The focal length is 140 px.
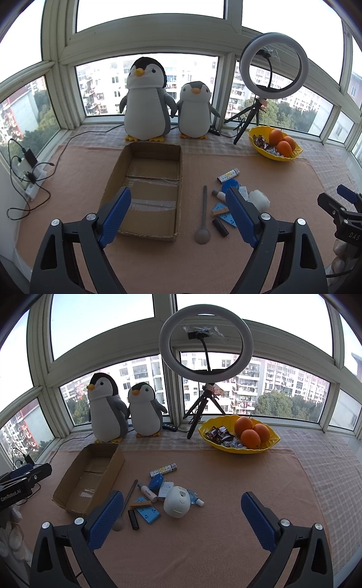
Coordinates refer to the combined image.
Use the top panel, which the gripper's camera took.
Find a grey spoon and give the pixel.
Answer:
[203, 217]

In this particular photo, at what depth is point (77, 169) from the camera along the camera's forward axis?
1.266 feet

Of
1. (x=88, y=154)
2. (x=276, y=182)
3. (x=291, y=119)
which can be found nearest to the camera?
(x=276, y=182)

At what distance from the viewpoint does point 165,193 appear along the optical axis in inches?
13.75

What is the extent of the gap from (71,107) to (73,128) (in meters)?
0.114

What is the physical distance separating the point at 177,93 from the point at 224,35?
300mm

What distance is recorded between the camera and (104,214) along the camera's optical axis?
74 millimetres

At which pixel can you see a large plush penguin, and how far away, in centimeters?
[146, 102], 42.9 centimeters

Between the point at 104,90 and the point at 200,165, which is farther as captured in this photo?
the point at 104,90

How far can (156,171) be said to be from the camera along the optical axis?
0.403m

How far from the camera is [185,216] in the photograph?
1.008 feet

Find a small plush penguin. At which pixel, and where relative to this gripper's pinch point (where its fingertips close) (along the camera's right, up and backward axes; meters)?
(196,111), offset (0.060, 0.171, -0.335)

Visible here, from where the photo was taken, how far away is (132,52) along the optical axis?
1.305ft

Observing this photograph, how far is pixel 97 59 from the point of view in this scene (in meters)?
0.408

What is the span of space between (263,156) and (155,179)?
41.6 centimetres

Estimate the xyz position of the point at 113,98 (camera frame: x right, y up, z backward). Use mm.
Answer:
(-303, 239, -563)

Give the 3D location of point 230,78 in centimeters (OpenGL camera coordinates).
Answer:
(19.3, 26.6, -44.2)

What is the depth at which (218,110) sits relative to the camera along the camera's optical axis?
539 mm

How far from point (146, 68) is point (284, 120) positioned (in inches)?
29.47

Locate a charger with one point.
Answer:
(29, 167)

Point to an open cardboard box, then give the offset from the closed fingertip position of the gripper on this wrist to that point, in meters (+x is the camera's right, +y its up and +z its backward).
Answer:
(145, 188), offset (-0.089, -0.065, -0.226)

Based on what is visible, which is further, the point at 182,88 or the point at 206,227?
the point at 182,88
